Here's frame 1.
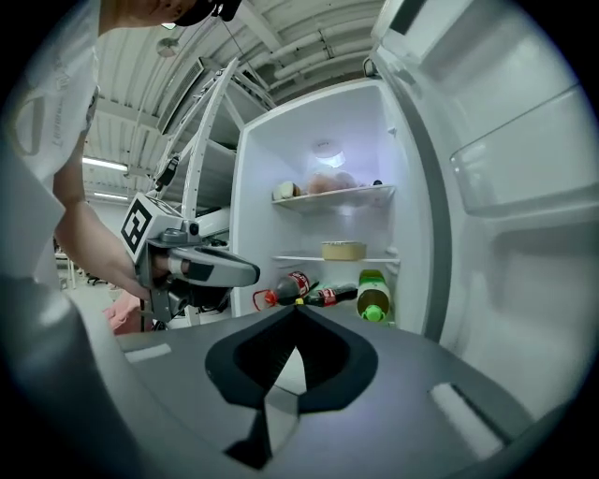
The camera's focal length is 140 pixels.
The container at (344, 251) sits 35 cm from the camera.
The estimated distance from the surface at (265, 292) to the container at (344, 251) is 28 cm.
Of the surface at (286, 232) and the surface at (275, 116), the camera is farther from the surface at (286, 232).
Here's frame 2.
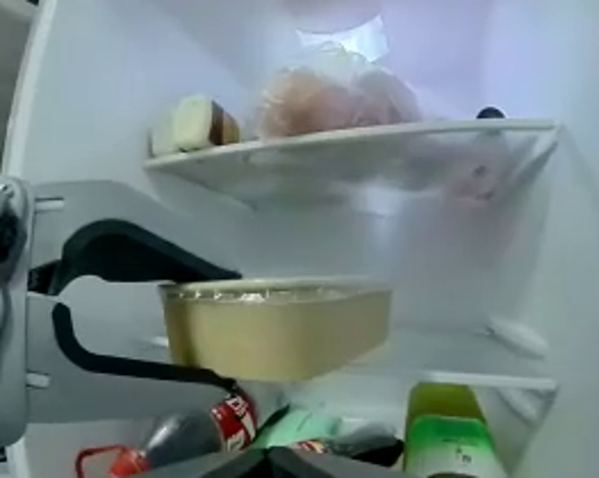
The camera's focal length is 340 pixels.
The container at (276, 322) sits 14 cm from the camera.
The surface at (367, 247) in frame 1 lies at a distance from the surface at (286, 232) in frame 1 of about 37 cm.
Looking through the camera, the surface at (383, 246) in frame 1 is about 56 cm away.
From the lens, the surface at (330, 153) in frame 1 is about 50 cm away.
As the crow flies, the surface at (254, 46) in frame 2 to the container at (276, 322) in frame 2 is 46 cm.
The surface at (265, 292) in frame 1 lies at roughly 44 cm from the camera.
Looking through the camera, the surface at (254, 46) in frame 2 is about 47 cm away.
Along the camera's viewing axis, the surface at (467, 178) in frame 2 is 41 cm out.
